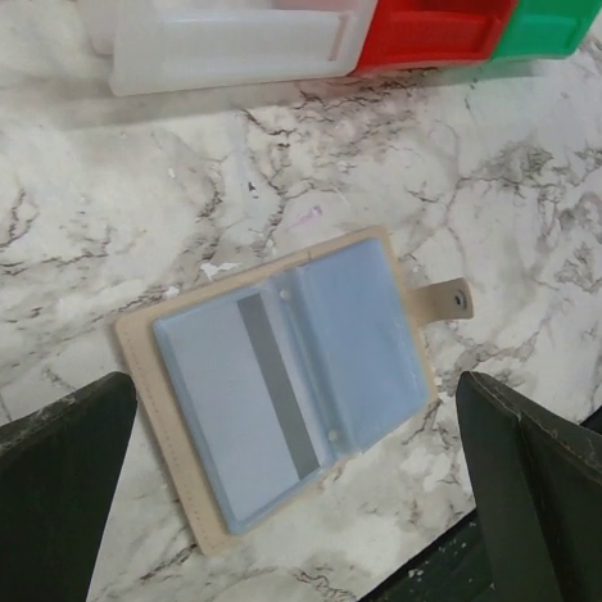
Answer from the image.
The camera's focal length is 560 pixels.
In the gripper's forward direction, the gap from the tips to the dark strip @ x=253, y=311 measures 7.6 cm.
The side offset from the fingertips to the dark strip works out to 2.3 cm left.
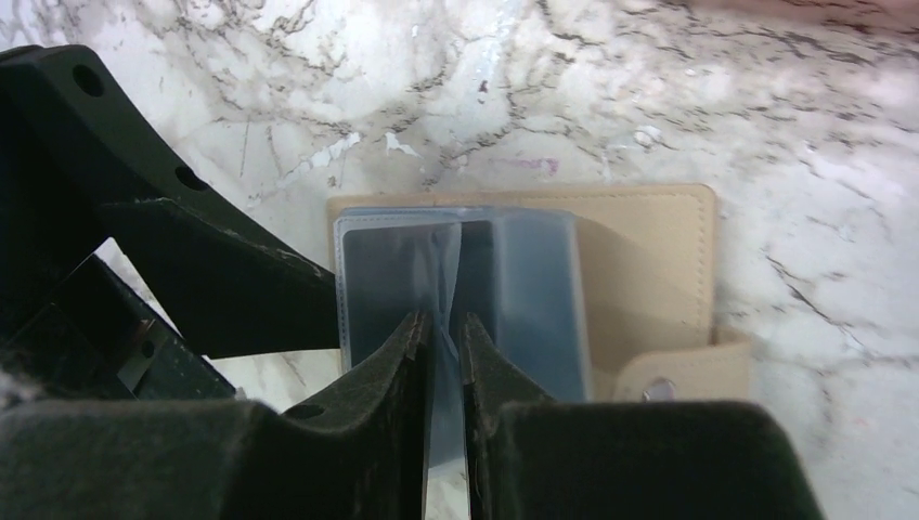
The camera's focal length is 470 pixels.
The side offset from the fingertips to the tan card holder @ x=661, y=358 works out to 6.0 cm right.
